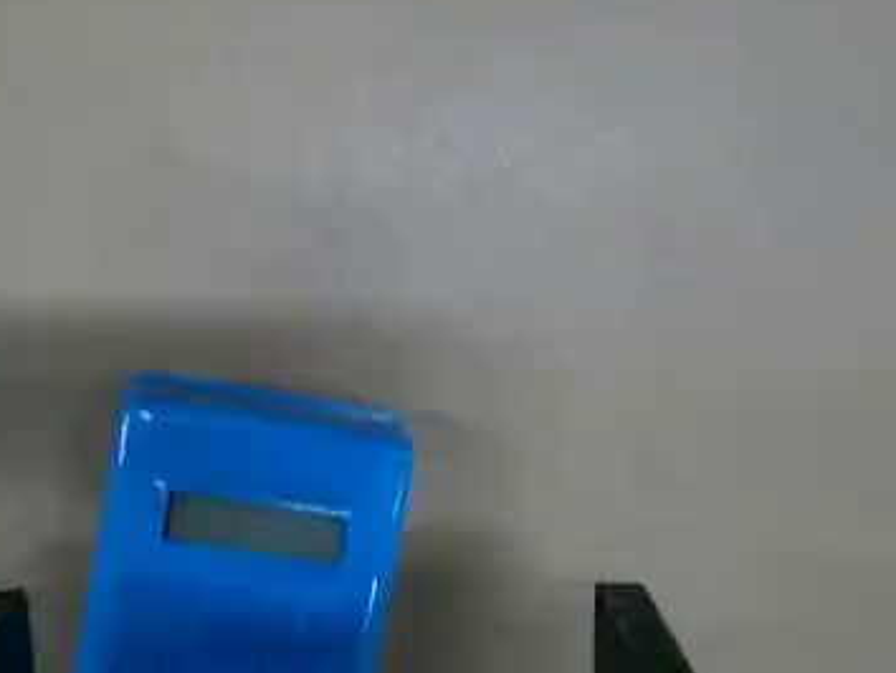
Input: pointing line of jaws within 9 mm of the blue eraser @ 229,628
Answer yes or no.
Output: no
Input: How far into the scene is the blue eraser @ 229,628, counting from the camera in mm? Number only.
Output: 167
